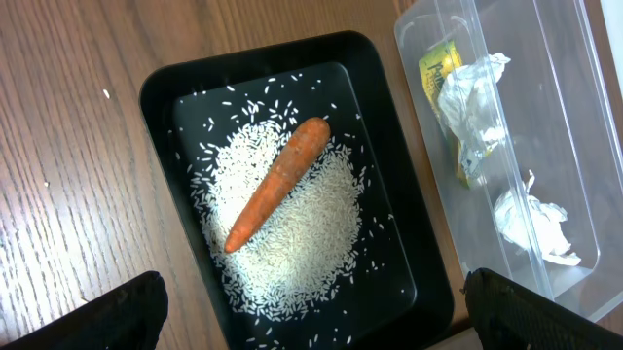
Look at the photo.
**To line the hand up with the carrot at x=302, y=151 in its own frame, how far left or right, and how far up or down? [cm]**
0.9 cm to the left and 2.1 cm down

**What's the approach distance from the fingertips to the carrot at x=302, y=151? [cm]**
16.3 cm

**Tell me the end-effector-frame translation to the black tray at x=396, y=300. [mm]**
80 mm to the right, 170 mm down and 149 mm forward

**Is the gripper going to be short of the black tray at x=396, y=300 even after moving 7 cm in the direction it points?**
yes

